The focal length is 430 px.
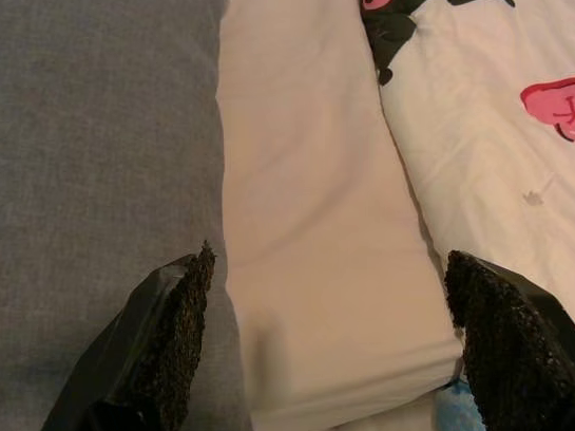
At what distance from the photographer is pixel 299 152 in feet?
1.190

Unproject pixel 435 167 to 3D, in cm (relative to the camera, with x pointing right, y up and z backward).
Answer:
(12.4, 4.0, -35.7)

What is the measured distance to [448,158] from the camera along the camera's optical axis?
0.355 meters

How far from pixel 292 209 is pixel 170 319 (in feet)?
0.853

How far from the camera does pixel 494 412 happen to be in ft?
0.283

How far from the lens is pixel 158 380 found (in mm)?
74

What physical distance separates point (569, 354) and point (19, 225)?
0.632 feet

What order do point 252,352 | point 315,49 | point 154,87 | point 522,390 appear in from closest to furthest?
point 522,390 → point 154,87 → point 252,352 → point 315,49

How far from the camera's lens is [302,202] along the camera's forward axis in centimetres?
34.4

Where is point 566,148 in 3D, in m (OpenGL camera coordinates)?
(0.245, 0.059, -0.370)

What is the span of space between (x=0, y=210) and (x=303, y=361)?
204 mm

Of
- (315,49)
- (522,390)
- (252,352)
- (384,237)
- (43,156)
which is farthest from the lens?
(315,49)

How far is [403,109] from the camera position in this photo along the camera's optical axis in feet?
1.261

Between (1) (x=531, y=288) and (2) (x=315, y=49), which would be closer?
(1) (x=531, y=288)

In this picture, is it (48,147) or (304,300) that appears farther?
(304,300)

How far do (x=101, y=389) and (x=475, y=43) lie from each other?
0.448 meters

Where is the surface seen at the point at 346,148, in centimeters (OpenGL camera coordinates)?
(5.2, 5.9, -37.4)

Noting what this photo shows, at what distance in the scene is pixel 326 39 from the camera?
0.423 metres

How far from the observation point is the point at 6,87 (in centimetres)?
20.6

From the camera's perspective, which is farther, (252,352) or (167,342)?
(252,352)

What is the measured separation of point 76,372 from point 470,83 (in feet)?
1.314

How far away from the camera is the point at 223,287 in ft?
0.697

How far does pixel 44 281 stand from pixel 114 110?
0.092 metres
